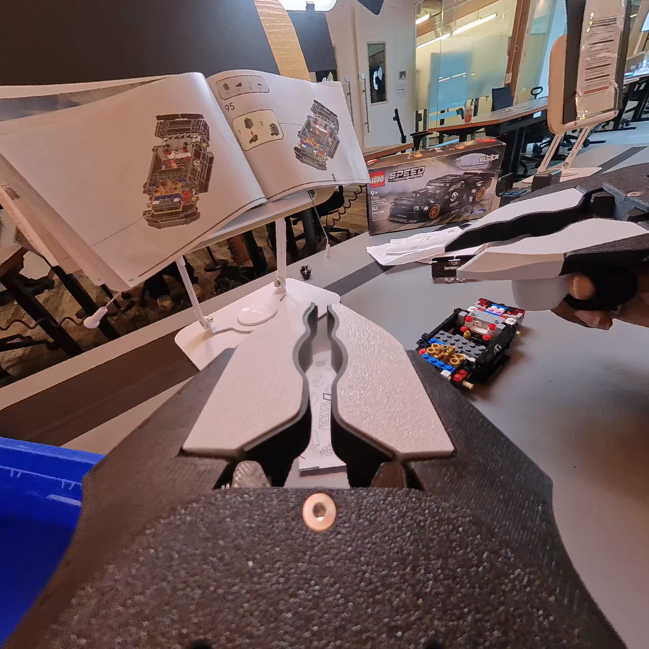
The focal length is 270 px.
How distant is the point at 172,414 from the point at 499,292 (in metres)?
0.413

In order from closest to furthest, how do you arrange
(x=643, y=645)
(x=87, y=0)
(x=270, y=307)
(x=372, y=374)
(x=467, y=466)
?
(x=467, y=466), (x=372, y=374), (x=643, y=645), (x=87, y=0), (x=270, y=307)

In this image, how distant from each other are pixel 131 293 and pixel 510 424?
303.0 centimetres

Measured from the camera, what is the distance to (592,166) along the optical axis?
3.170 feet

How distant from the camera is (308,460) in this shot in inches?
8.75

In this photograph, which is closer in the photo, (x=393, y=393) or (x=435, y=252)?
(x=393, y=393)

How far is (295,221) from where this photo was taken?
2.447 m

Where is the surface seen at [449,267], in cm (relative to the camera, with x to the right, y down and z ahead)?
(18.9, -8.5, 41.0)

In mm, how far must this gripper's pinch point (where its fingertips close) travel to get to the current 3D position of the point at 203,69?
297

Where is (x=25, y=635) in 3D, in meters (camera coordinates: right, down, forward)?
(-0.043, 0.044, 0.039)

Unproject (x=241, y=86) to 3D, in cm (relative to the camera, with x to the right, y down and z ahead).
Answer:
(-8.5, -24.4, 28.0)

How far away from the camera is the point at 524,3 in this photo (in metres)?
3.556

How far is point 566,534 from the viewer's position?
0.161 m

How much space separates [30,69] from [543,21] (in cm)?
740.4

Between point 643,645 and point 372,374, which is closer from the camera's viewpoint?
point 372,374

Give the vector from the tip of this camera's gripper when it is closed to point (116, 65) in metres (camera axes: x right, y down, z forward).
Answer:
(-0.175, -0.211, 0.088)

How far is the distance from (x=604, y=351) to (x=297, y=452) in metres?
0.333

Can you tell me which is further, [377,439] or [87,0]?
[87,0]

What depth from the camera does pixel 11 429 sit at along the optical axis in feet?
1.039

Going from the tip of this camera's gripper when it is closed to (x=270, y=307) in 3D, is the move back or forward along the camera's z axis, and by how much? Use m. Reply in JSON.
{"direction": "forward", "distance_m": 0.283}

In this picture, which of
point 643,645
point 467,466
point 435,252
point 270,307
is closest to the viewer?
point 467,466

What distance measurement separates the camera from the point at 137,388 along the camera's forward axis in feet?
1.115

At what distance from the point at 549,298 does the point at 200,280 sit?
2.695 m

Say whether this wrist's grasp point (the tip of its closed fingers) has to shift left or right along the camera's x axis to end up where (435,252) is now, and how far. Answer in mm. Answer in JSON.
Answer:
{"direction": "right", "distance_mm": 192}

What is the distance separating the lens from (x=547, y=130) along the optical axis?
3498 mm

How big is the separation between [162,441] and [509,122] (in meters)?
3.756

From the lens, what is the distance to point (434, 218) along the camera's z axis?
61.2 cm
